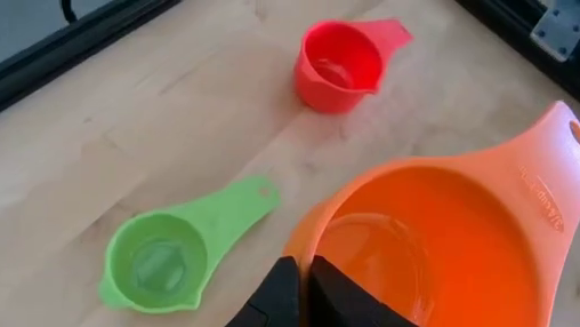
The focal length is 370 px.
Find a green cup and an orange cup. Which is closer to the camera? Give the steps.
Green cup: at (169, 246), depth ≈ 25.4 cm
Orange cup: at (443, 230), depth ≈ 13.9 cm
Depths: 13.9 < 25.4
Answer: orange cup
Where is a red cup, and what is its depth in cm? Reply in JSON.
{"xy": [347, 47], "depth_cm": 32.6}
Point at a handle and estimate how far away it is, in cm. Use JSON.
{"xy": [225, 212], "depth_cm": 25.4}
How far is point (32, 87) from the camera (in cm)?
27.7
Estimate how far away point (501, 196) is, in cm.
12.6
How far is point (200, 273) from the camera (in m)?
0.237
